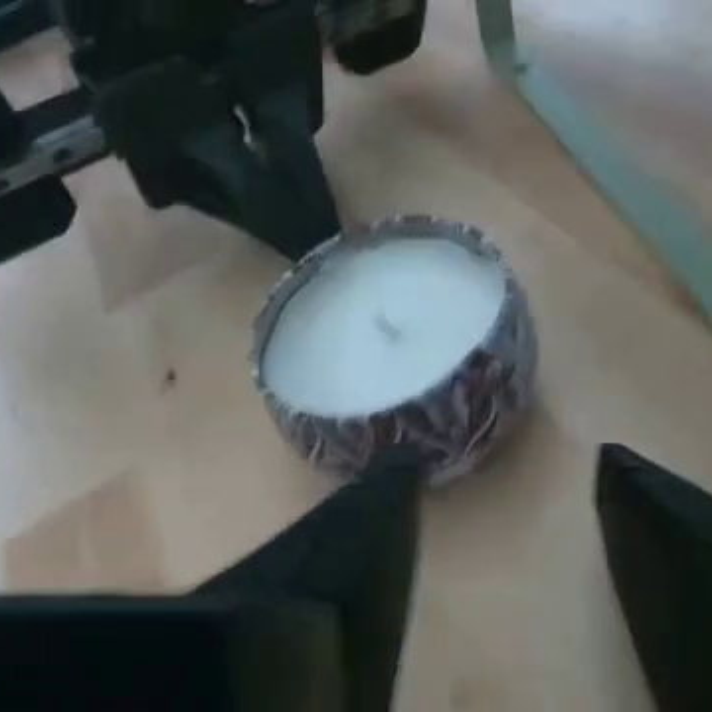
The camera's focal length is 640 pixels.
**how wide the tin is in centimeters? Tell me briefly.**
Best guess: 5.6 cm.

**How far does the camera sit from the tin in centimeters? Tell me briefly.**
12.9 cm or so.

